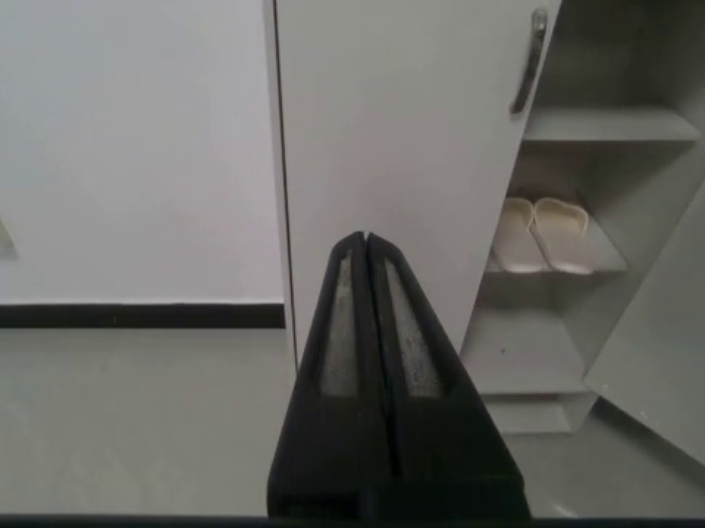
The camera depth at pixel [617, 389] is 71.5 cm.
In camera coordinates, pixel [127, 304] has a depth of 89.6 cm.
The z-distance from the camera to pixel [63, 100] is 65.7 cm.
Pixel [544, 427] sits 84.0 cm from the camera.
The distance of pixel [63, 100] from pixel [135, 151] is about 11.4 cm.
In this photo, of pixel [209, 360] and pixel [244, 24], the more distant one is pixel [209, 360].
